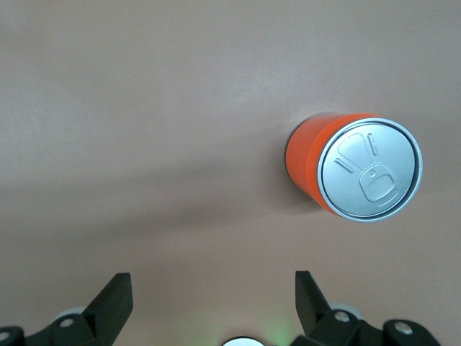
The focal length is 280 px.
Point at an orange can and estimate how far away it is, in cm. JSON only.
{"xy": [356, 162], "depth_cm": 42.7}
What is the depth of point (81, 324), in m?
0.111
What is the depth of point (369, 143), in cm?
42.1
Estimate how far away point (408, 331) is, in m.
0.094
